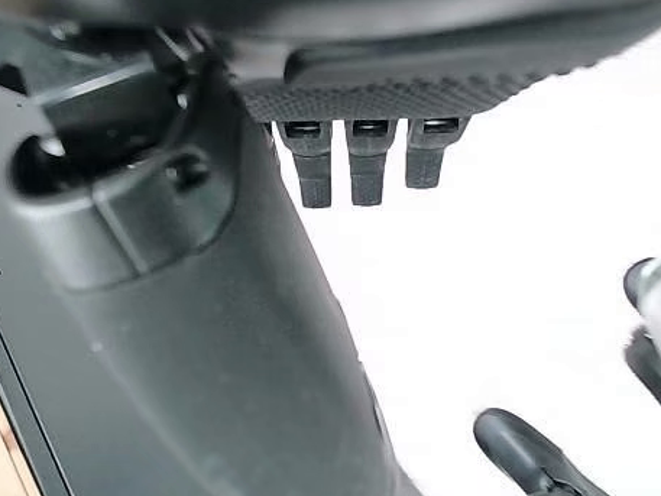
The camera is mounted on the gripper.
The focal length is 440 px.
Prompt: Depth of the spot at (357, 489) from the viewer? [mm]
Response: About 81 millimeters.

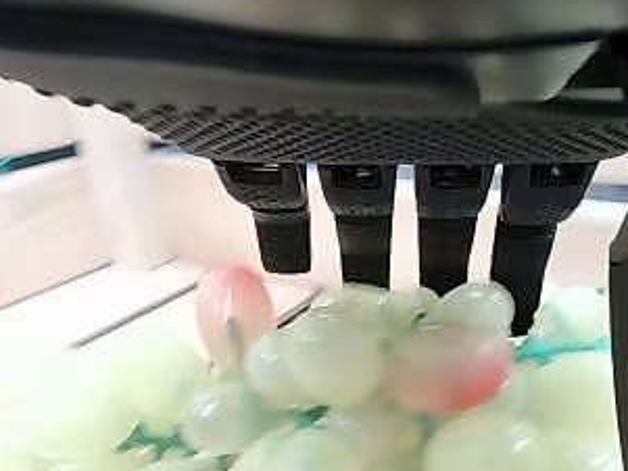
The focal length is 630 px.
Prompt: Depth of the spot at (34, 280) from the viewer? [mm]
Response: About 353 millimeters.

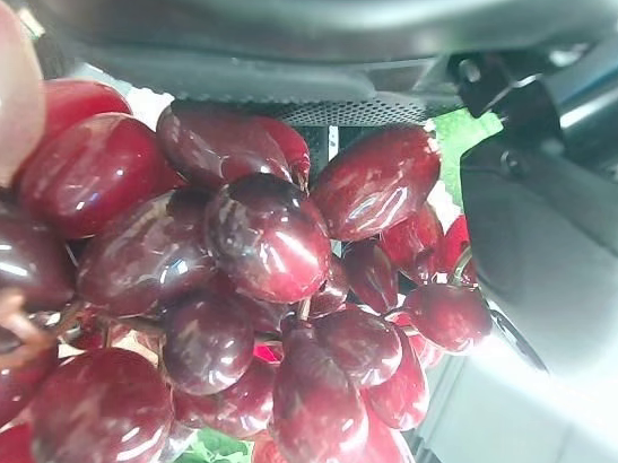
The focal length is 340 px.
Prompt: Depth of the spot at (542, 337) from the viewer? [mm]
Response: About 67 millimeters.

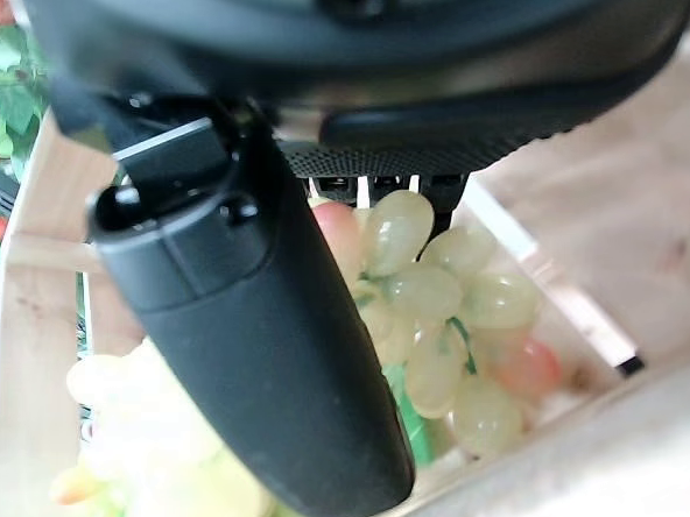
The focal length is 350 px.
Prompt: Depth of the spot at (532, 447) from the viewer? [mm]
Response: About 129 millimeters.

